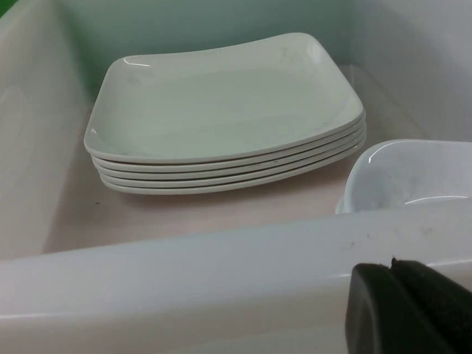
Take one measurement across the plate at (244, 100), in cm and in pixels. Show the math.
Physical size ≈ 23.7 cm
Edge pixels: (89, 121), (348, 83)
Apparent size = √((348 − 89)² + (121 − 83)²) = 262 px
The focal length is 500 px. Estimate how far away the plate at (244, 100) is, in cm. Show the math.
Distance = focal length × physical size / apparent size = 500 × 23.7 / 262 = 45.2 cm
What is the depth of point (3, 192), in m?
0.342
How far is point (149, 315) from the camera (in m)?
0.138
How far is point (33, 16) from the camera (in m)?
0.476
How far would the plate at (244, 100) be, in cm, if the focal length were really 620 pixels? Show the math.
Distance = focal length × physical size / apparent size = 620 × 23.7 / 262 = 56.1 cm
